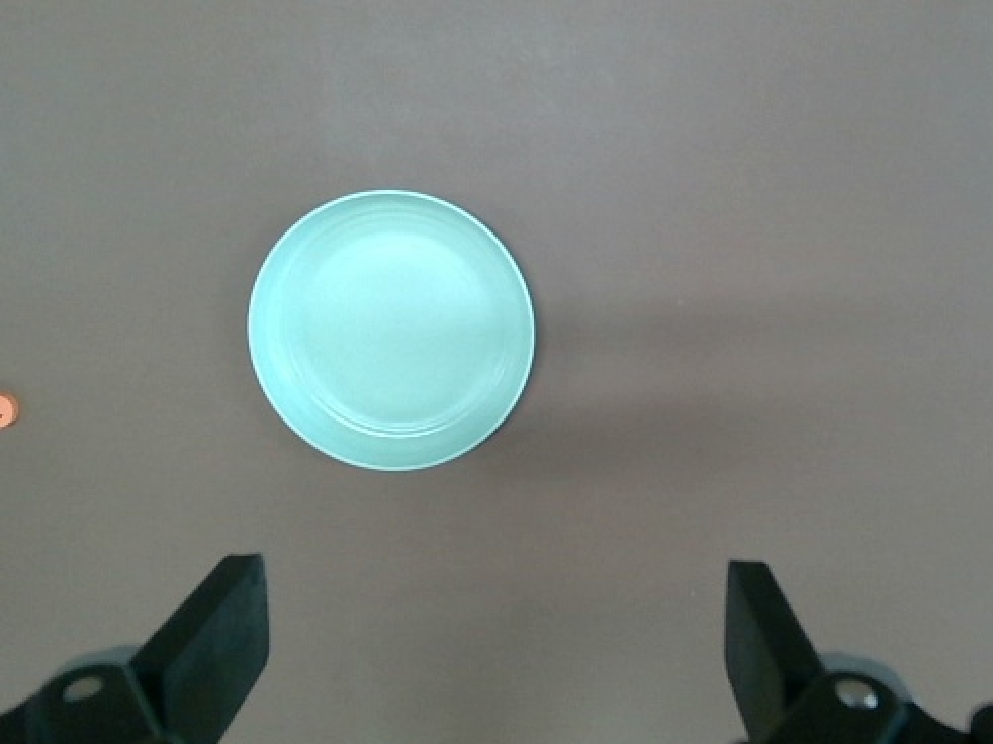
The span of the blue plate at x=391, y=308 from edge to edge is 7.7 in.
